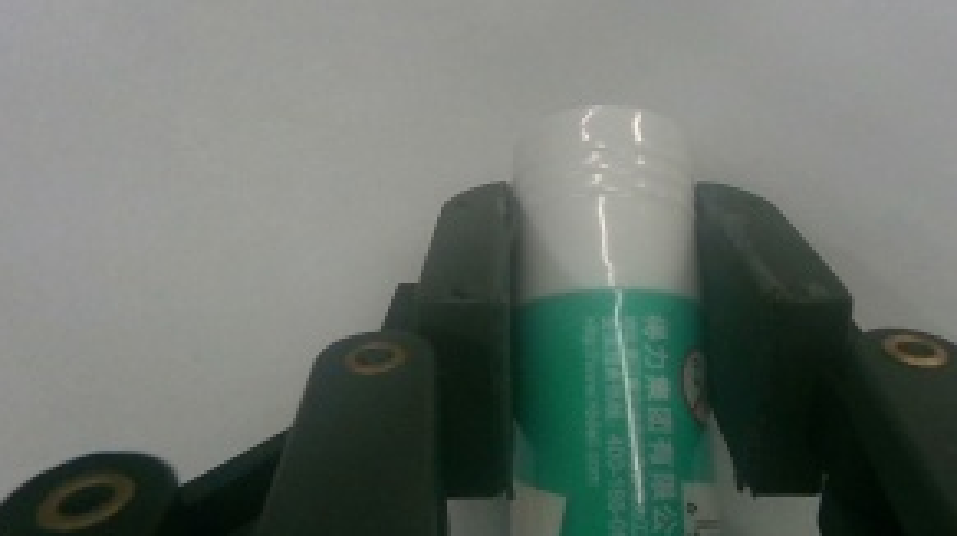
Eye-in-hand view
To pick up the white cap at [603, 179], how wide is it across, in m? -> 0.024 m
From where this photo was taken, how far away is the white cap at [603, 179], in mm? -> 95 mm
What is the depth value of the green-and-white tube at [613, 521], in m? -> 0.078 m
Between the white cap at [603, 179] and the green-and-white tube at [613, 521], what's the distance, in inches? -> 1.7 in
